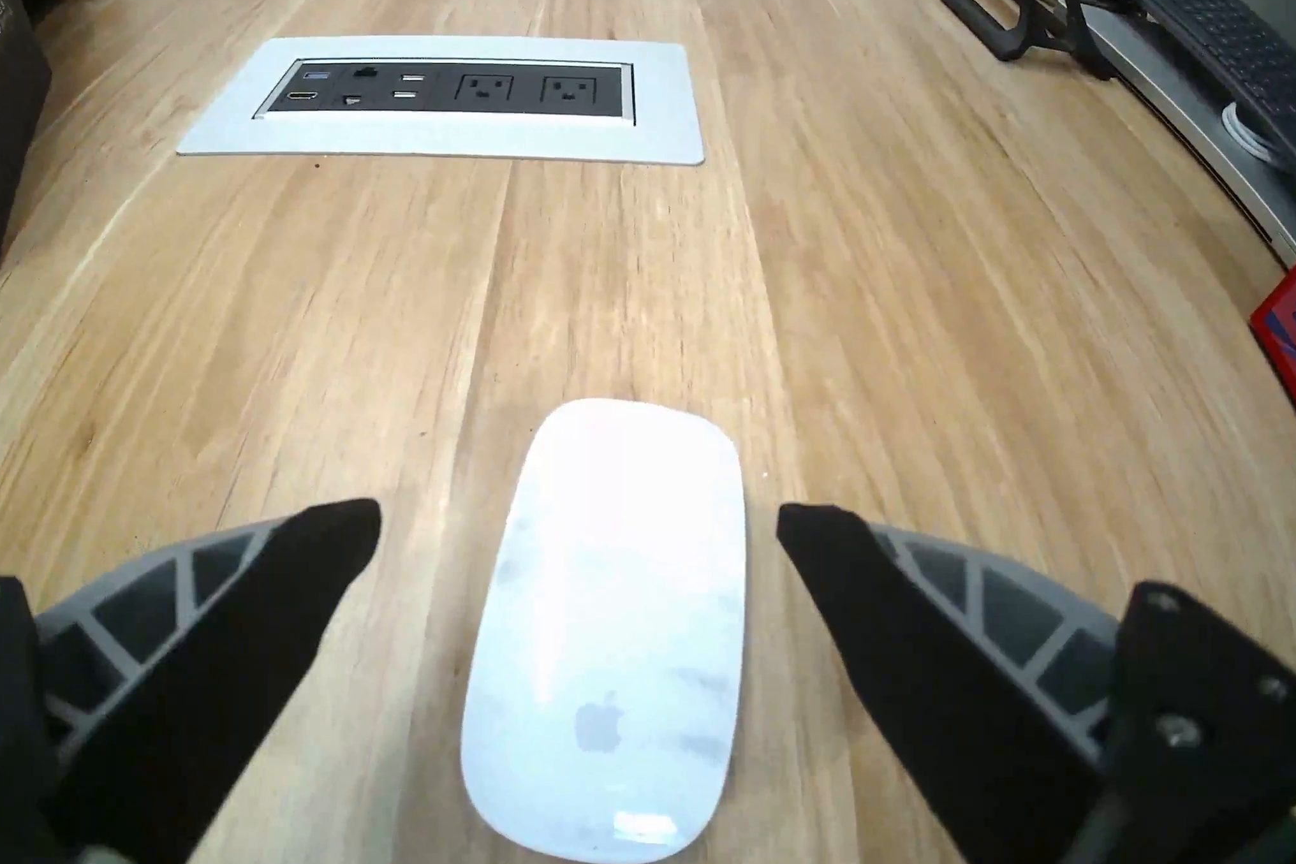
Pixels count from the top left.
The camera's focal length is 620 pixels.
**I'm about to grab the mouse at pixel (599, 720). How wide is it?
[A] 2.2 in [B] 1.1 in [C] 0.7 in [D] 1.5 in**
A

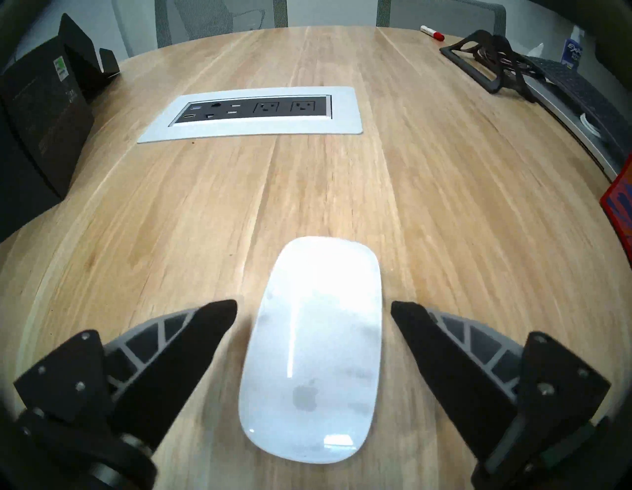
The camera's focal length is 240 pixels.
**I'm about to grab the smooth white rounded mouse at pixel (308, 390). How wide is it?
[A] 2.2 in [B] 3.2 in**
A

